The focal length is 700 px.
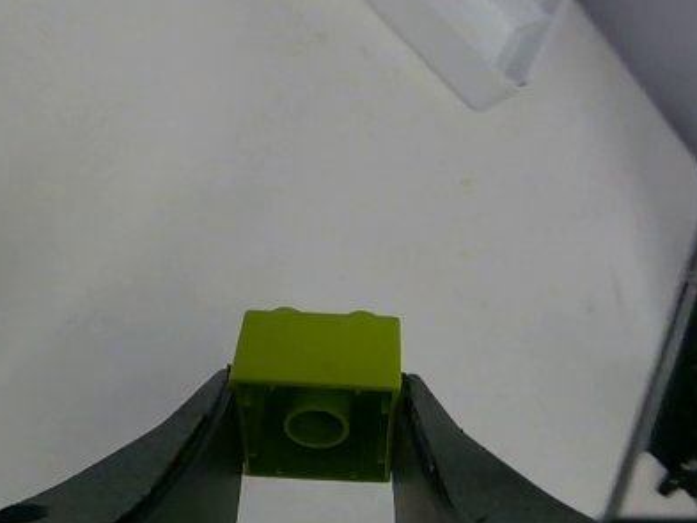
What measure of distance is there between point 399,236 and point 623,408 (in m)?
0.257

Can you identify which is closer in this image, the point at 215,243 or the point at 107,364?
the point at 107,364

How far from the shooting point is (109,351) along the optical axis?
0.354 m

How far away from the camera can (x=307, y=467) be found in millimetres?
142

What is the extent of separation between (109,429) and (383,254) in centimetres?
21.2

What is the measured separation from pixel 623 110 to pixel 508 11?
171 millimetres

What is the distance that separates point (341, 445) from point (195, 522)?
5.0cm

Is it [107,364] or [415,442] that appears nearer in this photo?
[415,442]

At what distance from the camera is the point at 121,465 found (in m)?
0.091

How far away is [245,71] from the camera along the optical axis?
1.464 ft

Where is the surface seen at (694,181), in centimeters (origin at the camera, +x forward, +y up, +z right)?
(73.0, 8.3, 36.2)

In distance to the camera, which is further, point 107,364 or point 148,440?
point 107,364

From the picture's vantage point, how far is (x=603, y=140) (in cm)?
65.3

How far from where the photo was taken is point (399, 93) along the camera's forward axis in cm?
51.8

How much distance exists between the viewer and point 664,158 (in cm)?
70.8

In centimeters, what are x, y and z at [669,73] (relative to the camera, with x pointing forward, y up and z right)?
(74.3, 19.8, 33.9)

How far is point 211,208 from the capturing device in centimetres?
40.8
